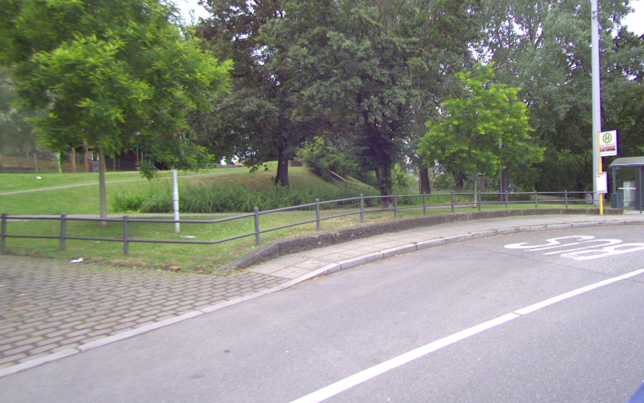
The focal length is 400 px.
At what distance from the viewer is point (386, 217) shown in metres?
11.0

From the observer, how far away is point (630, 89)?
88.3 ft

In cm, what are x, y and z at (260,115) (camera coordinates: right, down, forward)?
(-323, -441, 2091)

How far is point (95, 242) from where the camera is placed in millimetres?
8533

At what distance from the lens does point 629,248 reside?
858cm

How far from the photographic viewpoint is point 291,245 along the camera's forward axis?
746 centimetres

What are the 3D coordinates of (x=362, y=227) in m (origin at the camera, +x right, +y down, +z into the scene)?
(0.95, 0.58, 9.36)

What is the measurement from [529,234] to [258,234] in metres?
7.65

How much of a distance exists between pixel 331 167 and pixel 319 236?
1105 inches

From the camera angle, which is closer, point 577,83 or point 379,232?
point 379,232

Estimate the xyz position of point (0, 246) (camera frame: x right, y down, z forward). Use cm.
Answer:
(-653, 86, 838)

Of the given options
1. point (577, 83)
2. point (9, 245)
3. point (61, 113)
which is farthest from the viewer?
point (577, 83)

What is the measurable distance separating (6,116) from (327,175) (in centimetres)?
2271

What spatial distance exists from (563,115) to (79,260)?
32714mm

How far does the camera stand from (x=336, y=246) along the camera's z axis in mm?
8131

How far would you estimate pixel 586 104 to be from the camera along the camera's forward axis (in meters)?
25.8

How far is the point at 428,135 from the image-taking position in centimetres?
1942

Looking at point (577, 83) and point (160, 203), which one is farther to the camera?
point (577, 83)

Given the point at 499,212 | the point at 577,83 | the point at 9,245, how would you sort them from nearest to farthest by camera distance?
the point at 9,245 → the point at 499,212 → the point at 577,83

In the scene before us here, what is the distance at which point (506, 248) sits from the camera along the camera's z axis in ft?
28.1

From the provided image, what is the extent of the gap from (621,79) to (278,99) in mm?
23123

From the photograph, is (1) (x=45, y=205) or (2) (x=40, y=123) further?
(1) (x=45, y=205)

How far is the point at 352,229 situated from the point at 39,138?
8646 mm
